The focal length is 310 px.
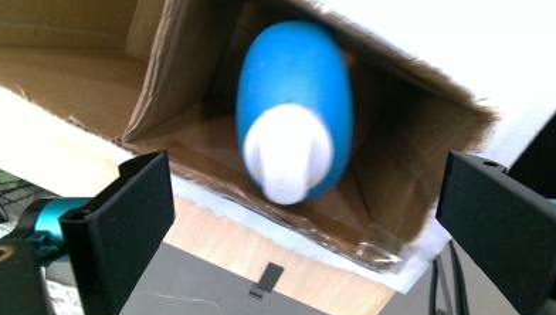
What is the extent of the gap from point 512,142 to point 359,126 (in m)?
0.15

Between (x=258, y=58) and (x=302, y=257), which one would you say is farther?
(x=302, y=257)

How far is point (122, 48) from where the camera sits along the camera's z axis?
292mm

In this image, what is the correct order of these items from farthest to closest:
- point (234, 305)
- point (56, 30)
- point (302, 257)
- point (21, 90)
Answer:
point (234, 305) → point (302, 257) → point (56, 30) → point (21, 90)

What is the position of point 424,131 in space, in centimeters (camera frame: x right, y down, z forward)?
(9.2, -1.7, 19.3)

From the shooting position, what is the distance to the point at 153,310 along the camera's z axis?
3.970ft

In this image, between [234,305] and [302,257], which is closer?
[302,257]

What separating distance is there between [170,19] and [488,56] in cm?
27.1

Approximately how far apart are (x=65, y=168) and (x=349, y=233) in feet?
1.15

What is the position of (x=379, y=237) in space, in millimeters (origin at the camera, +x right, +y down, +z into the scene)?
(53, 42, 159)

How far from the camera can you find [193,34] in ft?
0.57

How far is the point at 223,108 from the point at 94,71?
101 mm

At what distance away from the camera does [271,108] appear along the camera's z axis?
4.74 inches

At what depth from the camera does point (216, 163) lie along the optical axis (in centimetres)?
17.4

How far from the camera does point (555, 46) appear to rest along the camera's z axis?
26.3 centimetres

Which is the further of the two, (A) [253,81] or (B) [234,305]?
(B) [234,305]

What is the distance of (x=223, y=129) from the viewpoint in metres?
0.23

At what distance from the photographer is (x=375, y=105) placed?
0.964 feet

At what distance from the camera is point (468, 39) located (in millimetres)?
267

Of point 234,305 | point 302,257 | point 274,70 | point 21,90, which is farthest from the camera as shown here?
point 234,305

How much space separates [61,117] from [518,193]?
18.1 cm

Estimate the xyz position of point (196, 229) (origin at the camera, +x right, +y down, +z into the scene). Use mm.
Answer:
(-99, 87, 372)
